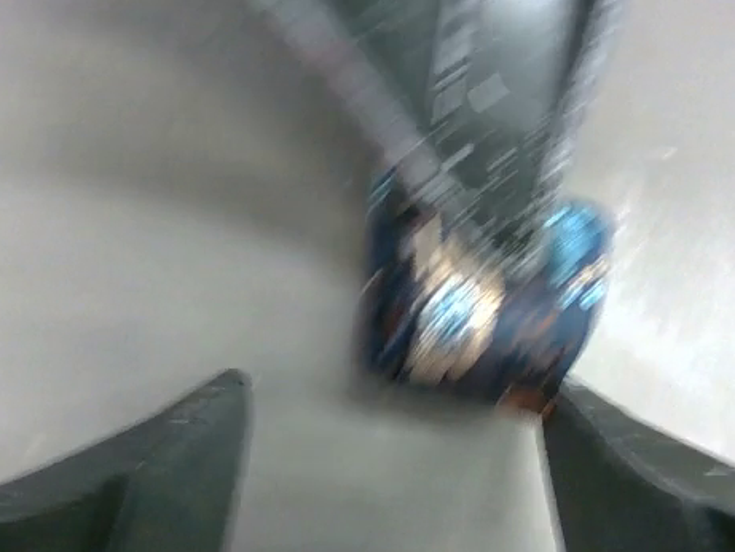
As seen in the photo, which lies farther from the camera: the spot at column 577, row 474 or the spot at column 126, row 469? Answer: The spot at column 577, row 474.
How far is the spot at column 702, row 337 from me, looking through this camera, in cm? Answer: 16.4 cm.
Checking: how far is the spot at column 702, row 337 from the spot at column 300, row 370, in cm? Answer: 10.8 cm.
More than 30 cm between the camera and the spot at column 672, row 29? Answer: No.
what depth is the spot at column 273, row 59 at
Report lengths in cm. Answer: 16.6 cm.
Need depth of the spot at column 426, row 500 from the camera. Report lengths in cm. Answer: 15.3 cm.
What distance separates the spot at column 300, row 370 from the camera, in cm? Answer: 15.6 cm.
